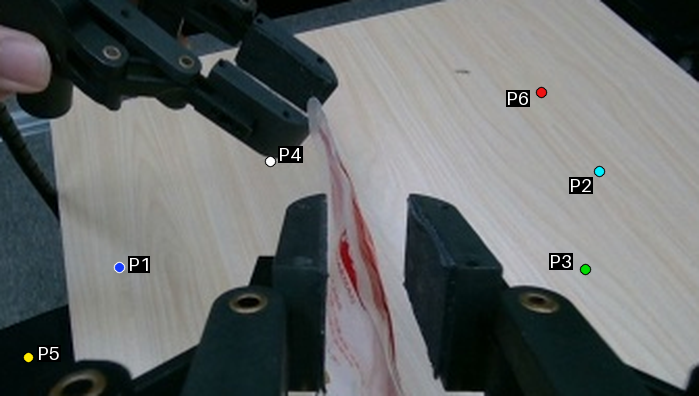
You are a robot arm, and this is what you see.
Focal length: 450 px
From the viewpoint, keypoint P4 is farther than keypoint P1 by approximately 6cm.
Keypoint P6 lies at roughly 44cm from the camera.
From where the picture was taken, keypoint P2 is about 39cm away.
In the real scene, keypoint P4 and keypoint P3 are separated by 25cm, point to point.
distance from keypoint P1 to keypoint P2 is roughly 39cm
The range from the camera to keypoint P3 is 34cm.
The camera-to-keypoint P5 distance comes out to 35cm.
